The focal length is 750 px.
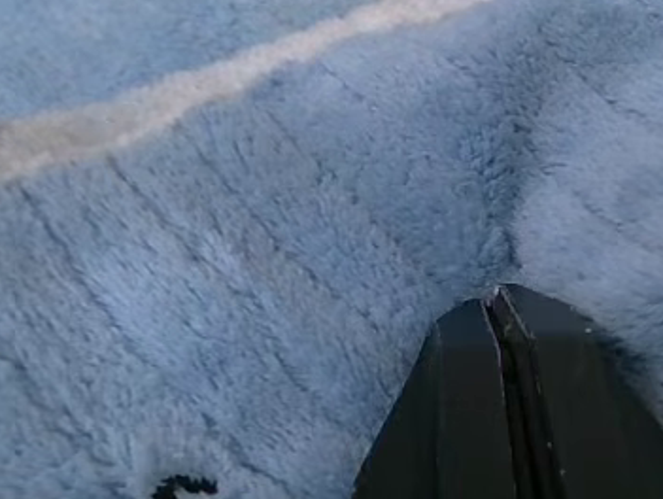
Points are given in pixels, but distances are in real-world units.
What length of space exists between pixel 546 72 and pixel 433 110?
0.02m

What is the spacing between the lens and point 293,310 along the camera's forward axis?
88mm

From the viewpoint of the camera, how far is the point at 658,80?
3.86 inches

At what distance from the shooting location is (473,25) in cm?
10.9

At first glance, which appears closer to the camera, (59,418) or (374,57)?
(59,418)

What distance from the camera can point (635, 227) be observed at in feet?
0.29

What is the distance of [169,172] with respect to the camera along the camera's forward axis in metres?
0.10

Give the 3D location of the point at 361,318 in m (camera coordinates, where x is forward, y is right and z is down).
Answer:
(0.089, 0.004, 0.008)

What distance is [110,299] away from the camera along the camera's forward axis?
3.47 inches

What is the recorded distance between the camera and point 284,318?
8.7cm

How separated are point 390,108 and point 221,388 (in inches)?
1.80

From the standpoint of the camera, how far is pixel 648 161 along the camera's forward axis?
9.2 centimetres

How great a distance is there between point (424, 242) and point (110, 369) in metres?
0.04

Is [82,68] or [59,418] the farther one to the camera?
[82,68]

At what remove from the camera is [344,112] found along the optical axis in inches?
4.14

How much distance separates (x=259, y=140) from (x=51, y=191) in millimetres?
27

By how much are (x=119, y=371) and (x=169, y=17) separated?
0.246 feet

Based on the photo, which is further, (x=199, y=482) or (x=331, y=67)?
(x=331, y=67)

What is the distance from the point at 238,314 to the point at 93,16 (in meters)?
0.08

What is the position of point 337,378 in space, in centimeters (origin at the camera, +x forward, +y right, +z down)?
(8.3, 0.1, 1.4)

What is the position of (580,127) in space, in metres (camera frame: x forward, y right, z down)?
(0.099, 0.034, -0.017)
